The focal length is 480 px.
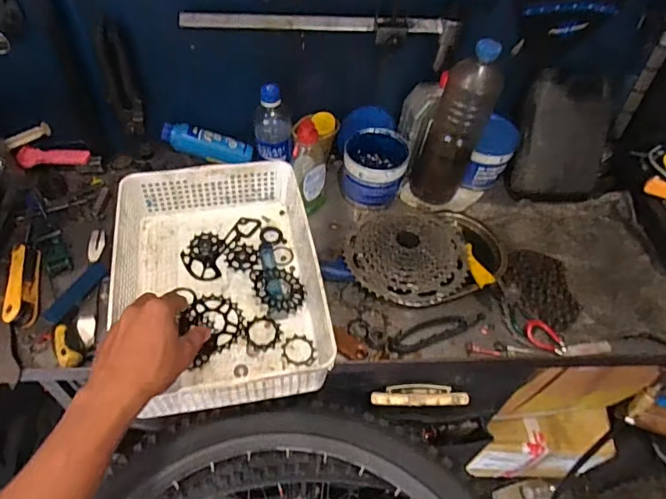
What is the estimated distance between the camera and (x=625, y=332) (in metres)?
0.657

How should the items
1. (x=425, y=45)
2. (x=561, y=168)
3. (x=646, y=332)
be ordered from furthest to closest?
1. (x=561, y=168)
2. (x=425, y=45)
3. (x=646, y=332)

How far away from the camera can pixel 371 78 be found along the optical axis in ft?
2.553

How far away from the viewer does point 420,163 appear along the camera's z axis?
0.794 meters

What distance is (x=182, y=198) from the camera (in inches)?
27.45

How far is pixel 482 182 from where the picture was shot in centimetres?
82.1

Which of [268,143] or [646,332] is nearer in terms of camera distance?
[646,332]

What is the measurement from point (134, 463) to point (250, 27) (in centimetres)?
62.9

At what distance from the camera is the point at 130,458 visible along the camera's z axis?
0.638 meters

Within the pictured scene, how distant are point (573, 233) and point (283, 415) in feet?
1.754

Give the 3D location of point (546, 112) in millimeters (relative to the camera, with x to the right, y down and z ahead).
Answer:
(330, -213, 773)

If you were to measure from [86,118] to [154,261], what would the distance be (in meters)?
0.301

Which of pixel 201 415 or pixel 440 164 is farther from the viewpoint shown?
pixel 440 164

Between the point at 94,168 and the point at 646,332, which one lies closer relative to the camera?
the point at 646,332

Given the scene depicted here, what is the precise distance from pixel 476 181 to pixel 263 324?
44.2cm

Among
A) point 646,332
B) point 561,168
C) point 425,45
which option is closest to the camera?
point 646,332

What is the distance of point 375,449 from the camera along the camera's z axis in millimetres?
667

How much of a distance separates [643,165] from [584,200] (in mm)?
106

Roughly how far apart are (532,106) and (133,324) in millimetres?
681

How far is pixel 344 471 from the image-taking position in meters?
0.698

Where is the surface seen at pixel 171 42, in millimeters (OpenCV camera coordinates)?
(-235, -300, 674)

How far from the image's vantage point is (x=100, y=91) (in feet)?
2.385

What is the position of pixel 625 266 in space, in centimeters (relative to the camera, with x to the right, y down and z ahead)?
(43.4, 2.5, 75.5)
